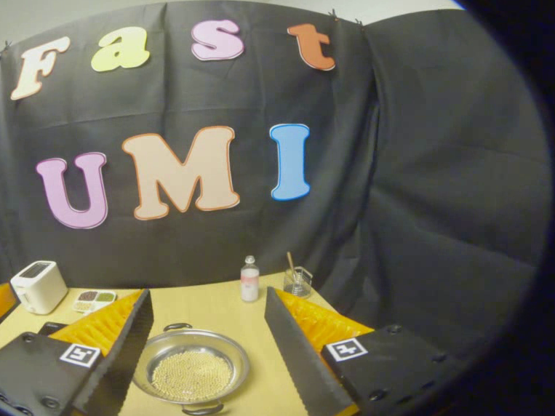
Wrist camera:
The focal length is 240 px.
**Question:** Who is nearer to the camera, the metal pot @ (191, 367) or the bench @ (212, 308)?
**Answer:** The metal pot.

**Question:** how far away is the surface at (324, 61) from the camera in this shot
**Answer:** 94.8 cm.

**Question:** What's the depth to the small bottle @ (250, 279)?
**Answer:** 74.7 cm.

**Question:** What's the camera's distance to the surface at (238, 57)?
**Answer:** 75.5 cm.

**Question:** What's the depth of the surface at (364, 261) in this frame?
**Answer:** 111.1 cm.

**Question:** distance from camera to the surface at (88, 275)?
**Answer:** 64.5 cm.

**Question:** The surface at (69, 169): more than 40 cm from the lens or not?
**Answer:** Yes.

